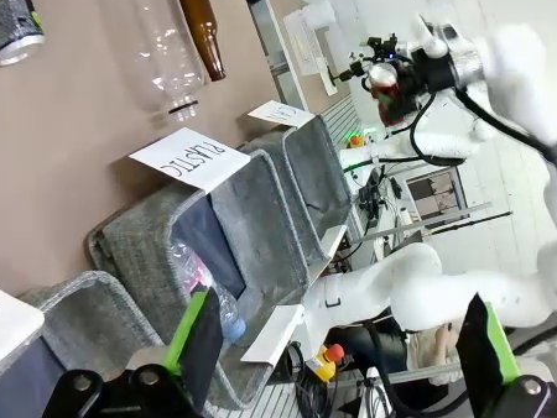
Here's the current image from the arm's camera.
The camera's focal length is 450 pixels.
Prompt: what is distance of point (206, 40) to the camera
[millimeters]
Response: About 680 mm.

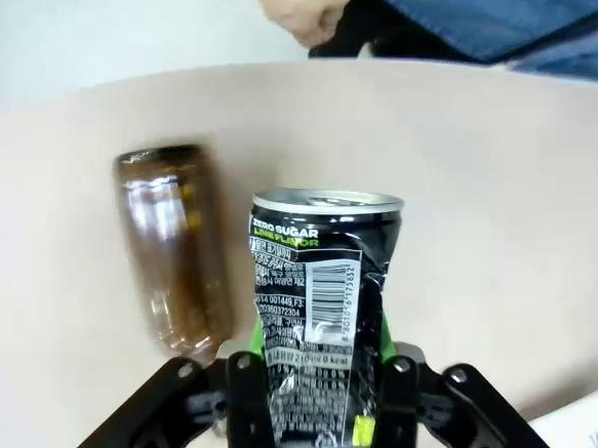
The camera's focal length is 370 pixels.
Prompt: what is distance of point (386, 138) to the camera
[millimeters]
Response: About 221 mm.

